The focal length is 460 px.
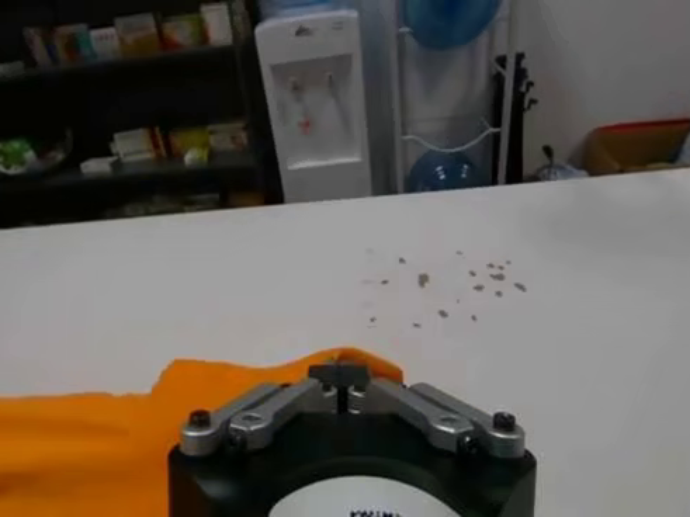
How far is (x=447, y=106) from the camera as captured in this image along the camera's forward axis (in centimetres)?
177.3

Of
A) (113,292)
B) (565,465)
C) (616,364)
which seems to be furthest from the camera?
(113,292)

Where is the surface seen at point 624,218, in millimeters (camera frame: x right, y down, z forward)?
(235, -34, 402)

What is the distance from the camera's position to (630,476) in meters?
0.22

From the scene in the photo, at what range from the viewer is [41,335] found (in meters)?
0.35

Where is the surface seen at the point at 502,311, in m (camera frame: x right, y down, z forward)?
(0.107, 0.036, 0.322)

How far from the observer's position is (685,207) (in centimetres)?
40.6

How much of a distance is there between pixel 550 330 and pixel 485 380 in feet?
0.20

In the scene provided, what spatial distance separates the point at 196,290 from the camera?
381 millimetres

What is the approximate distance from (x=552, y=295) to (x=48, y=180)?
1859mm

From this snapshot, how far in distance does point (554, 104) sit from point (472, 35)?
2.086ft

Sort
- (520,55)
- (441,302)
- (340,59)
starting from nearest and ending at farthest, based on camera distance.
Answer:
(441,302) → (340,59) → (520,55)

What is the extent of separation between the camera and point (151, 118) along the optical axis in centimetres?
178.5

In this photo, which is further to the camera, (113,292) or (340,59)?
(340,59)

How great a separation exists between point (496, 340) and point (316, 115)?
1259 millimetres

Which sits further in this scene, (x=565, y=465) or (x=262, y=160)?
(x=262, y=160)

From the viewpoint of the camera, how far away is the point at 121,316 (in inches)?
14.20

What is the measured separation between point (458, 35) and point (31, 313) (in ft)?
4.22

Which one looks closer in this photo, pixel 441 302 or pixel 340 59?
pixel 441 302

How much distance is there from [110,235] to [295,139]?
3.470 ft

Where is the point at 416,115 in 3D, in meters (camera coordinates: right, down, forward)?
(0.273, -0.550, 1.796)

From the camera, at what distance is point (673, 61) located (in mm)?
1682

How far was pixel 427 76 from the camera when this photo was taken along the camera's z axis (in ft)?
5.64
